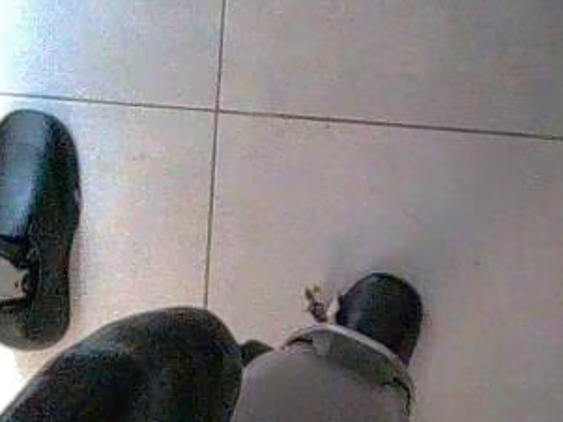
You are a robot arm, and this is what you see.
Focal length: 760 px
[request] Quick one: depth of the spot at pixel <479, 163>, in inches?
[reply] 23.1 inches.
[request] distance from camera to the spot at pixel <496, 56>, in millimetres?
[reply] 582 millimetres.
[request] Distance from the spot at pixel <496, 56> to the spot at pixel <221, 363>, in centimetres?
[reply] 53.0 centimetres.
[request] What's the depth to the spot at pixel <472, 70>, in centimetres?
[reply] 58.6 centimetres.
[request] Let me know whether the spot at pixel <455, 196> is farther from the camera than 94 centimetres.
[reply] No.
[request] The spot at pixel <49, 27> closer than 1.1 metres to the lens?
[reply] Yes.
